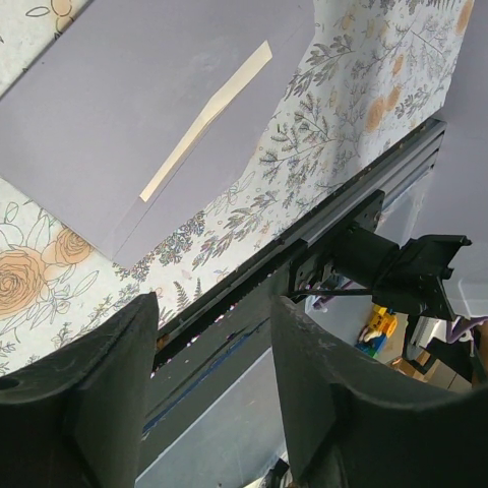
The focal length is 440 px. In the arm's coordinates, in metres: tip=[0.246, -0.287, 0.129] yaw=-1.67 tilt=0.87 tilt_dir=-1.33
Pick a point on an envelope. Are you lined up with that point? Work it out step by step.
Envelope: pixel (79, 136)
Where the gripper would land if it went straight down: (34, 193)
Gap right in the image ≈ 0.029 m
Gap up in the image ≈ 0.021 m
Image right, in the arm's axes = (cos(yaw), sin(yaw)) = (cos(-1.67), sin(-1.67)) = (-0.099, -0.995)
Image up, in the arm's axes = (-sin(yaw), cos(yaw)) = (0.995, -0.099)
Move = gap right × image right + gap up × image up = 0.029 × (-0.099, -0.995) + 0.021 × (0.995, -0.099) = (0.018, -0.031) m
Goal = tip + move = (0.246, -0.287) + (0.018, -0.031) = (0.264, -0.318) m
Length of the move = √(0.018² + (-0.031)²) = 0.036 m
Lined up (within 0.02 m)? 0.036 ≥ 0.02, so no
